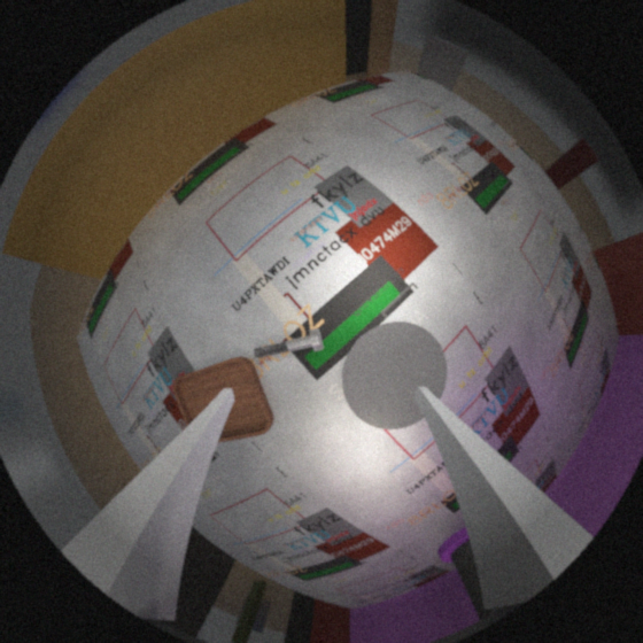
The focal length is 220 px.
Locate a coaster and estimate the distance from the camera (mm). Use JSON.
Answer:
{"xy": [393, 373], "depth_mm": 185}

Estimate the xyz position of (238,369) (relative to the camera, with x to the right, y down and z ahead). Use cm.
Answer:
(-8.0, 4.6, 19.5)

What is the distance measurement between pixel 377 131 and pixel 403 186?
0.349 feet

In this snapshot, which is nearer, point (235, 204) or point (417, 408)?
point (417, 408)

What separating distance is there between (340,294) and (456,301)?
119mm

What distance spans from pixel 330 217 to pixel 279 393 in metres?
0.179

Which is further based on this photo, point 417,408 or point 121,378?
point 121,378

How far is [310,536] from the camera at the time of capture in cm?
18.1

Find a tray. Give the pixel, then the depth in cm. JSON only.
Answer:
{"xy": [245, 404], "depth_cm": 19.3}

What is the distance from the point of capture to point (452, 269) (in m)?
0.190

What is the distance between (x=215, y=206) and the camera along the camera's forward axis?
21.1cm

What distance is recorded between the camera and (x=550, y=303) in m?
0.177

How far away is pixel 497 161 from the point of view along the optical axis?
19.2 cm

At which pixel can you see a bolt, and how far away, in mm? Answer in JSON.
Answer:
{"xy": [292, 345], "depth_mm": 182}

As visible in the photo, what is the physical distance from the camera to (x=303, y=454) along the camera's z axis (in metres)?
0.189

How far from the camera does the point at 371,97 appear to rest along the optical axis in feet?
0.693

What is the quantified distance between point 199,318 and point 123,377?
0.173 m

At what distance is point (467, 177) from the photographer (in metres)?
0.194

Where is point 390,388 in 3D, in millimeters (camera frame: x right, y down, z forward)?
(63, 61, 184)
